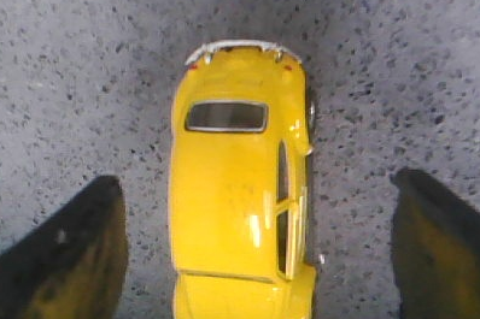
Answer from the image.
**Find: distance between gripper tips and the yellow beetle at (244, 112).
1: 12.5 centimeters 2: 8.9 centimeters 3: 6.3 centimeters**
3

